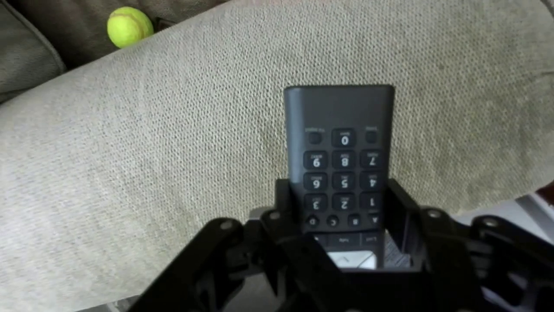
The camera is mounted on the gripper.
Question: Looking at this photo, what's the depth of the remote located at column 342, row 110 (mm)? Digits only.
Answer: 140

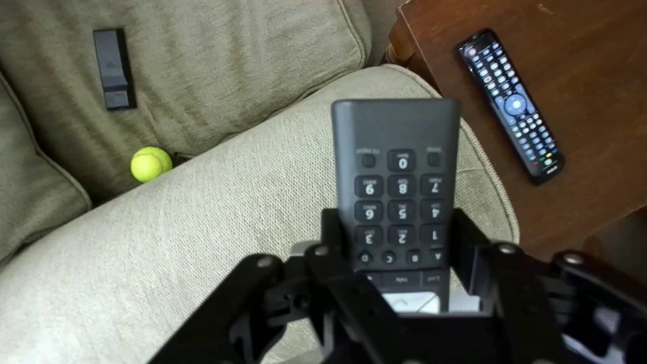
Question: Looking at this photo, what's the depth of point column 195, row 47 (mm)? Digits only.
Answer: 599

